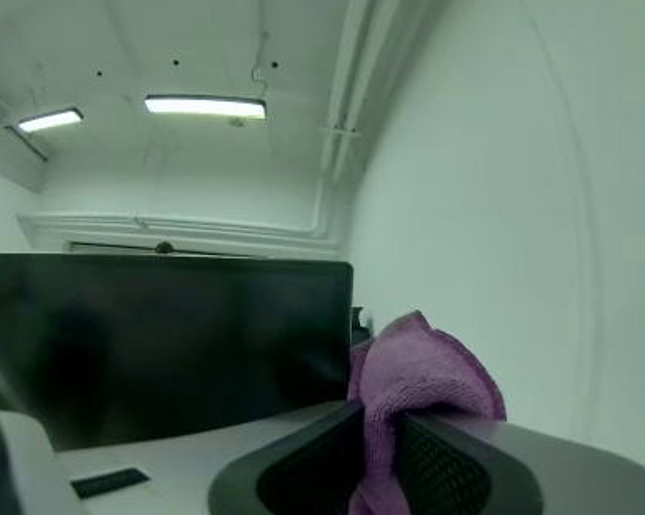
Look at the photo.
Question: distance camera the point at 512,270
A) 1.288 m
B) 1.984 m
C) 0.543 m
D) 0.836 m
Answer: C

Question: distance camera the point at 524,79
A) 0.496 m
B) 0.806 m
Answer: A

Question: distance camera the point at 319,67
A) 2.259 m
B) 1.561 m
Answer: A

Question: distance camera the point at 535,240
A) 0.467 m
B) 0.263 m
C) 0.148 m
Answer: A

